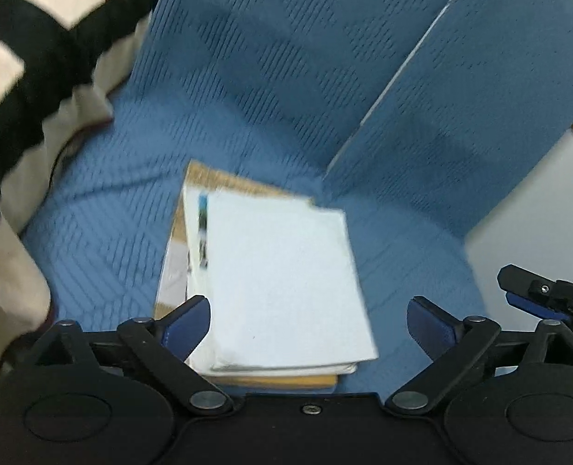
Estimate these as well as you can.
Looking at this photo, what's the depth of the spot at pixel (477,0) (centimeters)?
Approximately 31.5 centimeters.
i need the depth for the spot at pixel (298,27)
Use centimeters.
Approximately 38.9 centimeters.
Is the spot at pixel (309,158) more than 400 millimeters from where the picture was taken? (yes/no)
Yes.
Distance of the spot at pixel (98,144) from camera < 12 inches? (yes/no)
No.
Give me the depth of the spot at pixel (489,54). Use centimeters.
Approximately 37.2 centimeters.
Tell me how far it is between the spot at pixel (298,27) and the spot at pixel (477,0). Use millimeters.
Approximately 243 millimeters.
